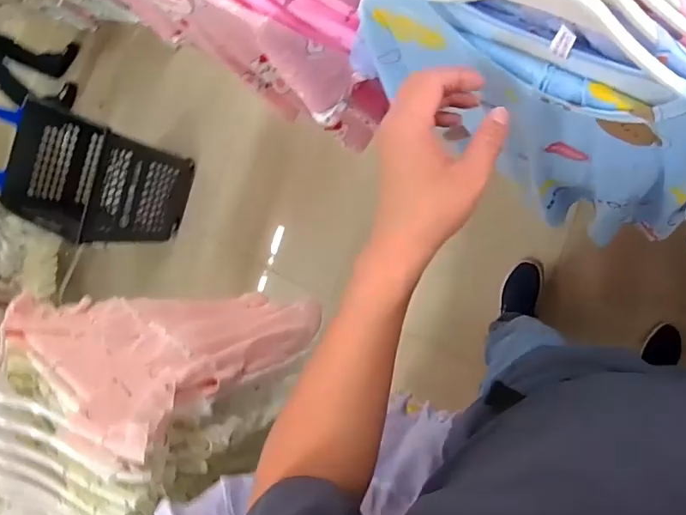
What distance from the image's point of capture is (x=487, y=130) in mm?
347

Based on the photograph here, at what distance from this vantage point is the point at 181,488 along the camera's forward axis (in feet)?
2.62

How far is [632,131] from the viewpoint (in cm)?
39.9

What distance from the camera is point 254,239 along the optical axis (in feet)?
5.84

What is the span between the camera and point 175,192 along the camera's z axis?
5.820ft

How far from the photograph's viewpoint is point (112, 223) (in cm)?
156.1

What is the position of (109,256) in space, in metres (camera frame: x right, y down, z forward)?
(-0.941, 0.003, 1.950)

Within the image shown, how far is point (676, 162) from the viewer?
413mm

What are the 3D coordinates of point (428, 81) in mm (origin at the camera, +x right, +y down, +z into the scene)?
(54, -118, 339)

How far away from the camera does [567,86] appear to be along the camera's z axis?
412mm

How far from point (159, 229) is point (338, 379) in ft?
5.14

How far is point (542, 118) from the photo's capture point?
1.567ft

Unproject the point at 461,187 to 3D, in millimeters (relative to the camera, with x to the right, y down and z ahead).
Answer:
(77, -46, 339)
